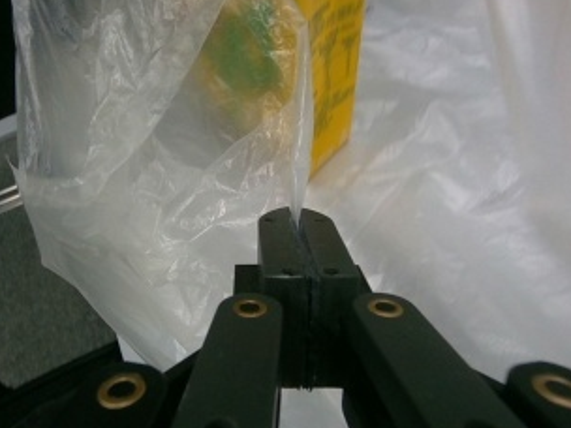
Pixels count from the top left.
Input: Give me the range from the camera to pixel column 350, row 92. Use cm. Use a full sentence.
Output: Pixel column 350, row 92 sits 18.5 cm from the camera.
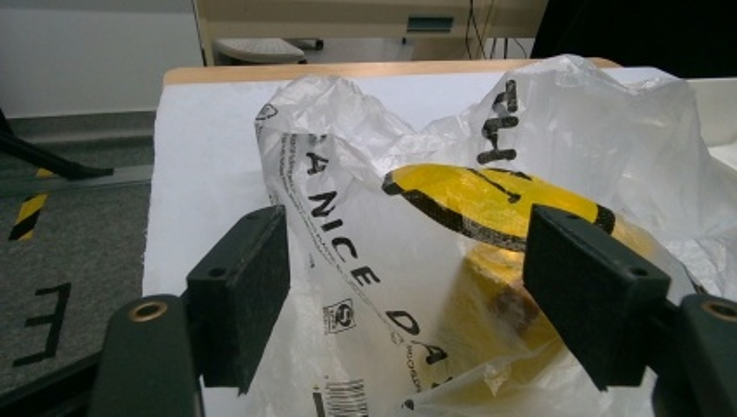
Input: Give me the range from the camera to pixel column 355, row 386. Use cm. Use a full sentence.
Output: Pixel column 355, row 386 sits 17.9 cm from the camera.
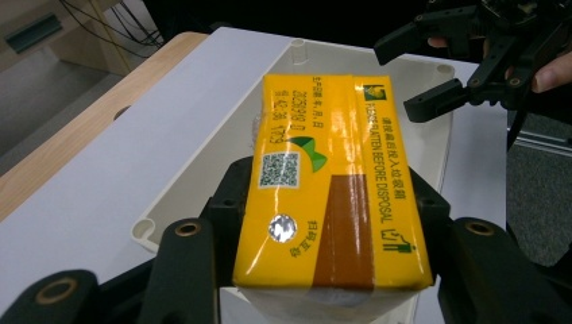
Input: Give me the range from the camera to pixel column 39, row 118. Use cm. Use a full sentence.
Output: Pixel column 39, row 118 sits 136.8 cm from the camera.
